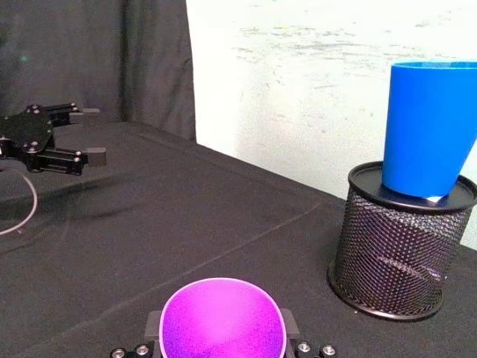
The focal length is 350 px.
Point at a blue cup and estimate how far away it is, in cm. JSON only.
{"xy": [429, 131], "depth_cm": 21.1}
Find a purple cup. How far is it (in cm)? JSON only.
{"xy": [219, 339], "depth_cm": 17.4}
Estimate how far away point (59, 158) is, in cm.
33.7
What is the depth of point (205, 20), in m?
0.975
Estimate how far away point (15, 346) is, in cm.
25.3
